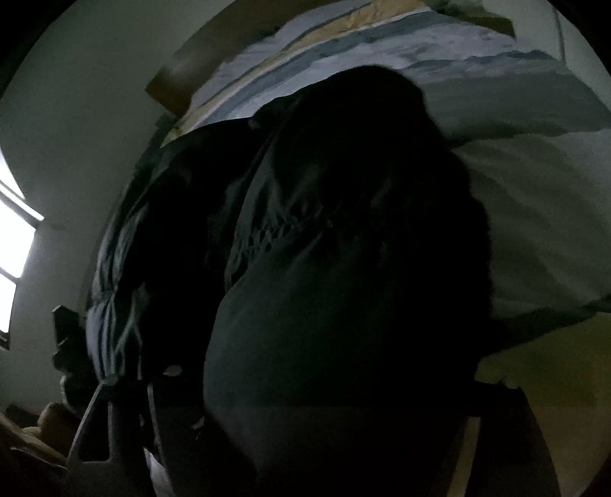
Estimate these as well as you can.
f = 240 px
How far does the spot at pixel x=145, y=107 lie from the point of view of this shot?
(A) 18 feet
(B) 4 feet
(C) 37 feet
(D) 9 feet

B

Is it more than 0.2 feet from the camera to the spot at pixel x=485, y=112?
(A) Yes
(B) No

A

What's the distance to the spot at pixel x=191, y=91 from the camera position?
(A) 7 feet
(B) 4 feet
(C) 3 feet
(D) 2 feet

B

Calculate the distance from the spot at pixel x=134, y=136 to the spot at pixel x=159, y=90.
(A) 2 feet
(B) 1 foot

A

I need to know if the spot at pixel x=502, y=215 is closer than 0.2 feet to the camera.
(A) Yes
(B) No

B

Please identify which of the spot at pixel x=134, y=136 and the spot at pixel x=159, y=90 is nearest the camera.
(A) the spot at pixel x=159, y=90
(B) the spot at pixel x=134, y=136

A

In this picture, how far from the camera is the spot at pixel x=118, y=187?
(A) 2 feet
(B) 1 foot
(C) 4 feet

C

